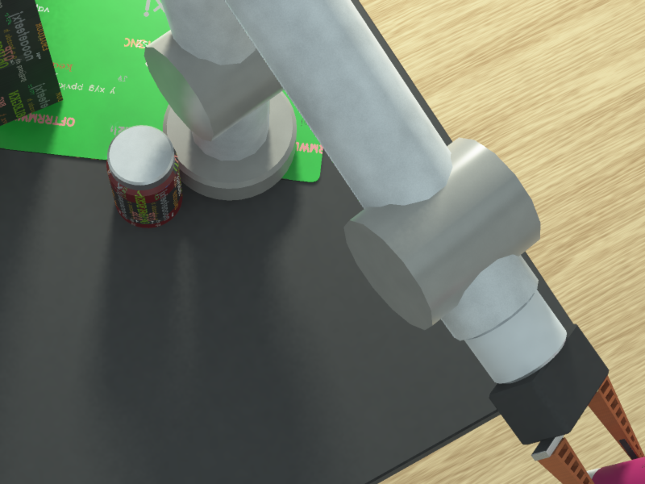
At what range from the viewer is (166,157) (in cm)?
121.3

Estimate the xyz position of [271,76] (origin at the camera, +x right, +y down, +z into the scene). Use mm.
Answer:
(-43, -140, 1157)

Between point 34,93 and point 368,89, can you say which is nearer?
point 368,89

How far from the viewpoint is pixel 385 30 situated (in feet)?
7.521

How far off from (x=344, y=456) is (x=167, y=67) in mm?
377

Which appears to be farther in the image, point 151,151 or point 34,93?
point 34,93

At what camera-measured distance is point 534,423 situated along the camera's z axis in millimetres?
993

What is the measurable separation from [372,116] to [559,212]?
1.280 m

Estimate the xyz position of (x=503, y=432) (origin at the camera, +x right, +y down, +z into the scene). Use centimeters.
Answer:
(27.0, 28.5, 204.0)

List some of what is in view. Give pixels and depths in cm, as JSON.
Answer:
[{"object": "jar", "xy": [144, 176], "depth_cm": 120.5}]

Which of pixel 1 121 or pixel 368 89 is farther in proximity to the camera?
pixel 1 121

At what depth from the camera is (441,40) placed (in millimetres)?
2289

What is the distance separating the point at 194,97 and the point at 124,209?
0.573ft

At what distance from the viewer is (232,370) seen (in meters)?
1.245

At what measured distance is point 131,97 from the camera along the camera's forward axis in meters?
1.344

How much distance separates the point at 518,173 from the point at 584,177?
0.109m

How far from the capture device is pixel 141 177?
3.953ft

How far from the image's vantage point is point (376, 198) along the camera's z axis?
96.4cm
